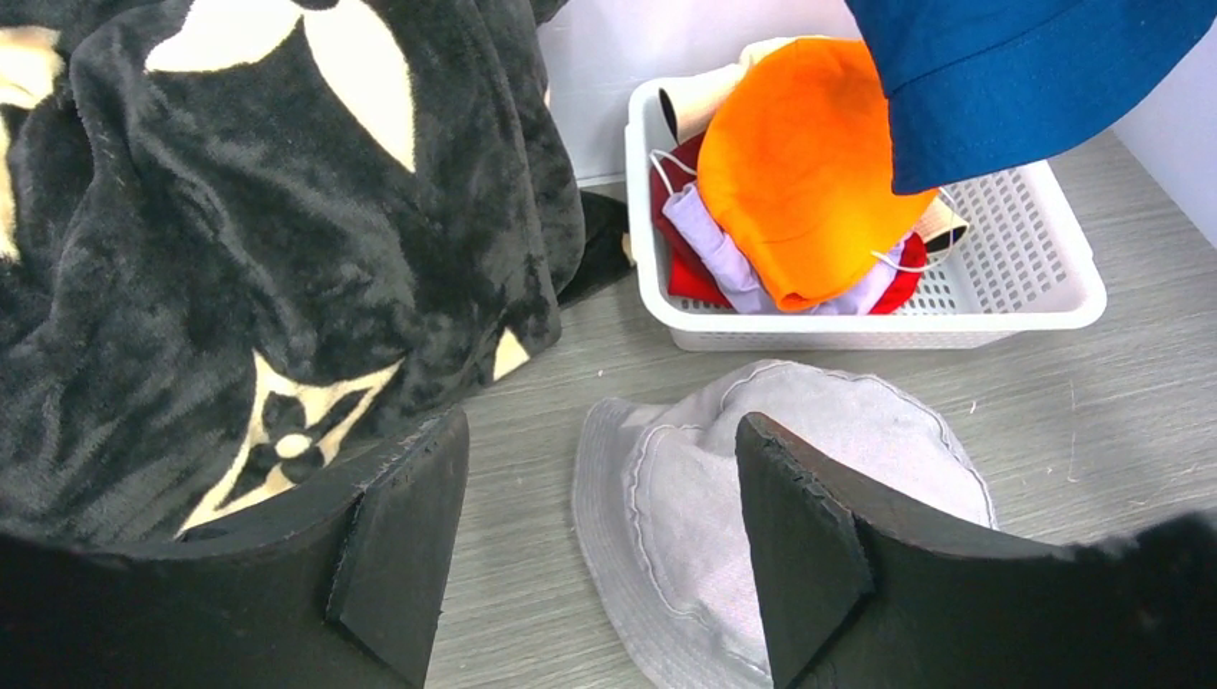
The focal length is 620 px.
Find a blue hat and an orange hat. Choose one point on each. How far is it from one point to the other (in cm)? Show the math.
Blue hat: pixel (1012, 75), depth ≈ 26.0 cm
Orange hat: pixel (800, 200), depth ≈ 51.4 cm
Gap across the image ≈ 1.4 cm
Depth gap = 51.4 - 26.0 = 25.4 cm
Straight-line distance = √(gap across the image² + depth gap²) = √(1.4² + 25.4²) = 25.4 cm
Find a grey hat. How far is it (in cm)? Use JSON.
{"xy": [656, 480], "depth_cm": 26.3}
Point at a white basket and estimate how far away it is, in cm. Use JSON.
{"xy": [1016, 283], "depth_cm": 51.8}
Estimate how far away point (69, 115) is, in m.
0.286
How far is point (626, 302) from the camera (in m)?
0.564
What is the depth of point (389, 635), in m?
0.095
